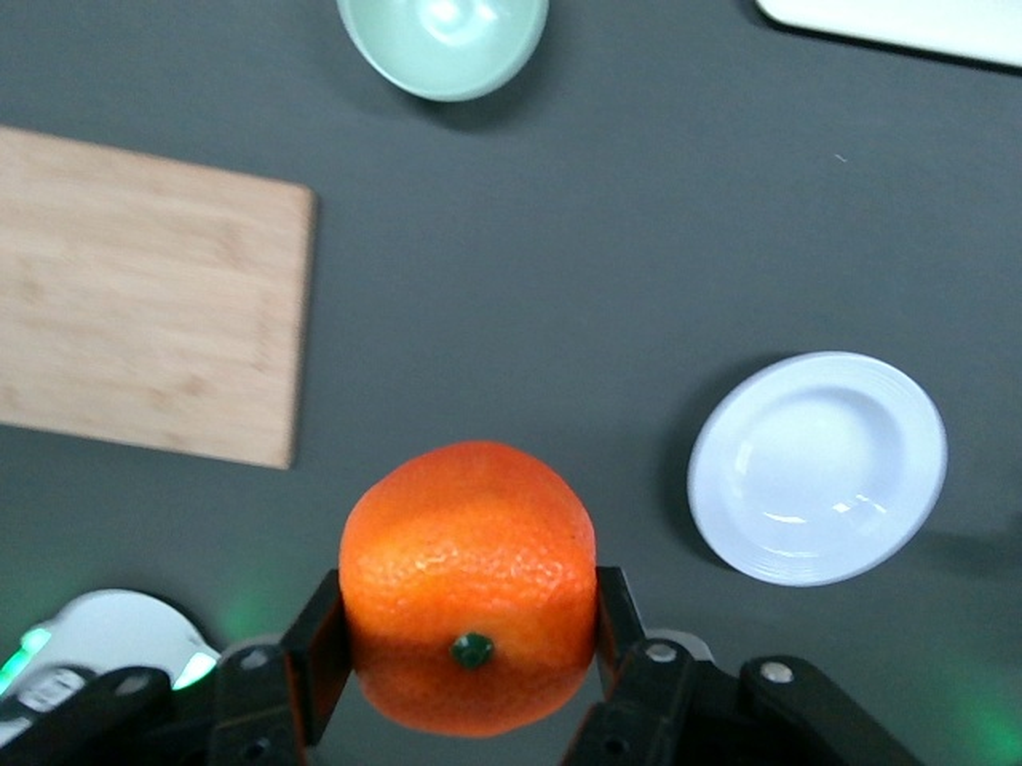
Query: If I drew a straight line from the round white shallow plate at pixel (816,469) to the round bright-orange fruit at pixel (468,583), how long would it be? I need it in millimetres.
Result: About 505 mm, straight-line.
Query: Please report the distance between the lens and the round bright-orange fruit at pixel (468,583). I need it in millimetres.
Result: I'd say 126 mm.
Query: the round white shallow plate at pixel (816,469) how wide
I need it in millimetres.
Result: 220 mm
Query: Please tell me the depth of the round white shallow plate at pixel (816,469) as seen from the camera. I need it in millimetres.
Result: It's roughly 547 mm from the lens.
